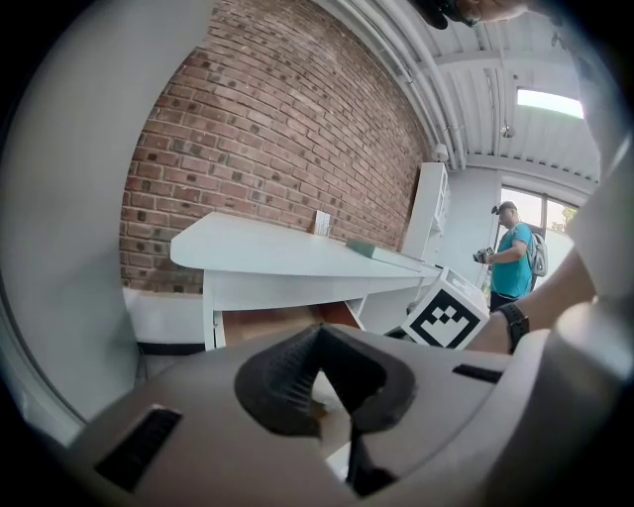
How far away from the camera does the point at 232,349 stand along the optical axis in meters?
0.069

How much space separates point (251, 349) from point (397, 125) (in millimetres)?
1762

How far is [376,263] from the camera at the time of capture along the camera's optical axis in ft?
0.983

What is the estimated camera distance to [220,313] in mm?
186

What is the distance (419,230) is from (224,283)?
1732mm

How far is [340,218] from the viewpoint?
94.9 cm

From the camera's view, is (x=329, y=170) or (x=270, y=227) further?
(x=329, y=170)

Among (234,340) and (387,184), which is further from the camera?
(387,184)

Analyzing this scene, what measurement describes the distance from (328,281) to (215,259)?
0.590 ft

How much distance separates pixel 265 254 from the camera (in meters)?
0.148

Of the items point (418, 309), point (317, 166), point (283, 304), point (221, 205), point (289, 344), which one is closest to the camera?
point (289, 344)

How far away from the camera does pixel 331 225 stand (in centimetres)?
92.0

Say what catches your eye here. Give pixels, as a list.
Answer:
- teal shirt (517,265)

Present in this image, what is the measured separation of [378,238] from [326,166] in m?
0.806

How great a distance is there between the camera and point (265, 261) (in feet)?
0.416

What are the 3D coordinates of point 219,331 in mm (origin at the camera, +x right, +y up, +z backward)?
(-131, -105, -167)

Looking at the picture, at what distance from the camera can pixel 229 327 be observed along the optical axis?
256mm

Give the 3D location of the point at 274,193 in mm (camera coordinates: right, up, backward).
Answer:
(-198, 281, -662)
